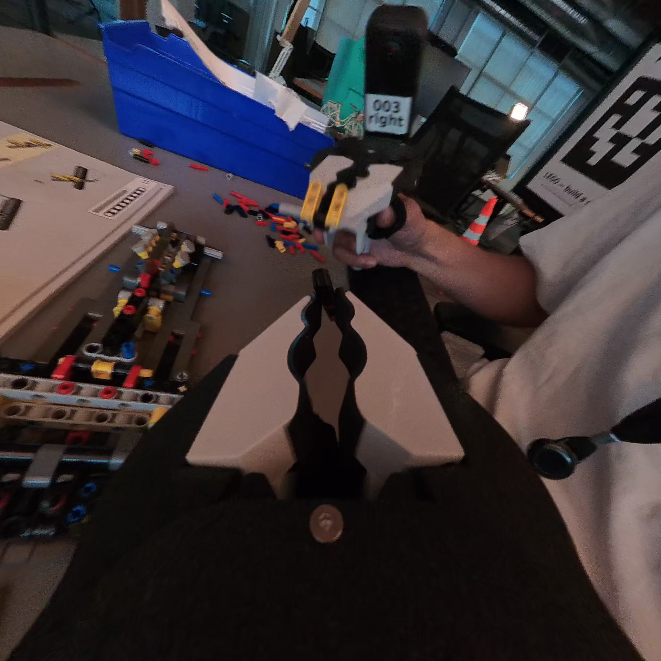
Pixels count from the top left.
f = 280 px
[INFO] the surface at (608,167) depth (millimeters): 523
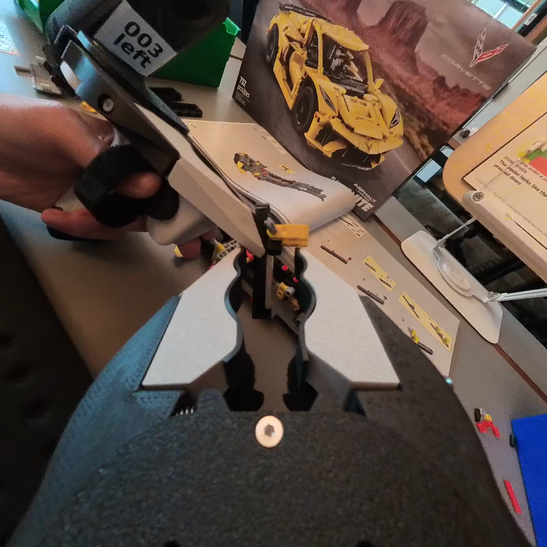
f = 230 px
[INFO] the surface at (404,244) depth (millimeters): 445
